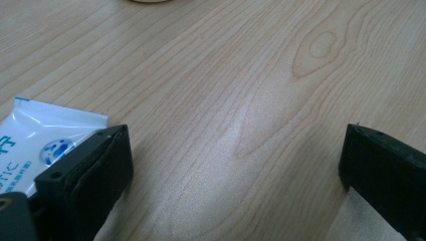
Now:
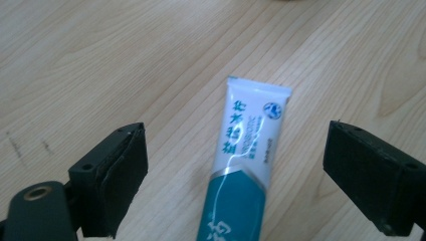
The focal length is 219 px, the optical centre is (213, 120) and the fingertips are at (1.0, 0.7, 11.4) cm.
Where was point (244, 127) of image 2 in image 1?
out of view
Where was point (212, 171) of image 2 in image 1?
out of view
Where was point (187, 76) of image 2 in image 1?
out of view
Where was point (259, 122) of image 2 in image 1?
[23, 171]
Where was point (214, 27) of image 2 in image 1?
[40, 32]
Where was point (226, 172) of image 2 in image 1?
out of view
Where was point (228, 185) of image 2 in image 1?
out of view
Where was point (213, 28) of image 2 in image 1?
[39, 33]
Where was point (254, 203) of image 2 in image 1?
out of view
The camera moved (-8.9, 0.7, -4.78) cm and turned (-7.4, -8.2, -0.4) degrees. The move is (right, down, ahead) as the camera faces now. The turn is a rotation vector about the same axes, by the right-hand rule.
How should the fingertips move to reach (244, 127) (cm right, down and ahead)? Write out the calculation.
In image 1: out of view, so can't triangulate
Depth by eye ≈ 14.0 cm
Right of the camera = (x − centre x) × depth ÷ focal length = (244 − 213) × 14.0 ÷ 219 = 2.0 cm
Down from the camera = (y − centre y) × depth ÷ focal length = (127 − 120) × 14.0 ÷ 219 = 0.4 cm
Offset = (right, down, depth) − fingertips = (2.0, 0.4, 14.0) − (1.0, 0.7, 11.4) = (1.0, -0.3, 2.6) cm
Between the fingers? no
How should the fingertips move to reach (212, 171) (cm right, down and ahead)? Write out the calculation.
In image 1: out of view, so can't triangulate
Depth by eye ≈ 13.5 cm
Right of the camera = (x − centre x) × depth ÷ focal length = (212 − 213) × 13.5 ÷ 219 = -0.1 cm
Down from the camera = (y − centre y) × depth ÷ focal length = (171 − 120) × 13.5 ÷ 219 = 3.1 cm
Offset = (right, down, depth) − fingertips = (-0.1, 3.1, 13.5) − (1.0, 0.7, 11.4) = (-1.1, 2.4, 2.1) cm
Between the fingers? no
